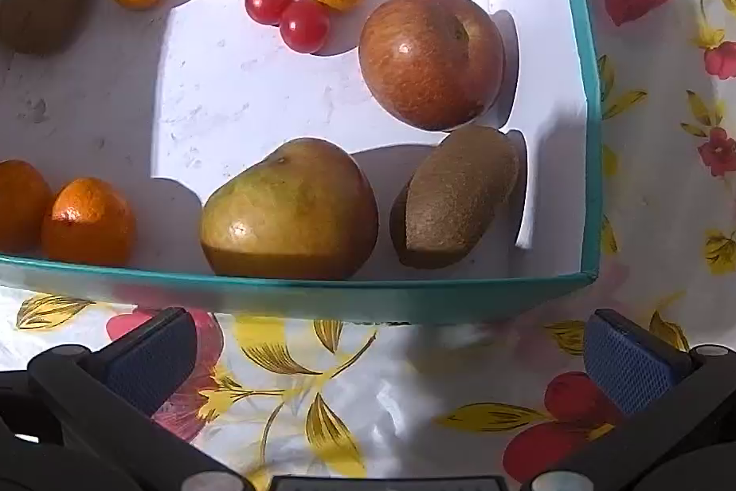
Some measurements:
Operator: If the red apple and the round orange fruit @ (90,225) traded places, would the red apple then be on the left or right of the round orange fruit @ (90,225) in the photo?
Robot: left
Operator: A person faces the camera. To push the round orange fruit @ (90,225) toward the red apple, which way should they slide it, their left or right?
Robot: left
